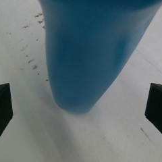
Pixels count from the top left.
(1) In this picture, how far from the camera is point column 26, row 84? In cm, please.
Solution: 16.4
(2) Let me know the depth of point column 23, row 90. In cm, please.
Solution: 16.1
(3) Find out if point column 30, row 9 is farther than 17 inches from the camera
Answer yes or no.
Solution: No
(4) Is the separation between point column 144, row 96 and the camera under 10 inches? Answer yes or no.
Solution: Yes
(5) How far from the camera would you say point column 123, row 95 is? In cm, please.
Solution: 16.8
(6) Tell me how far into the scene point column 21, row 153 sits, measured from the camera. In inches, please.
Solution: 5.5
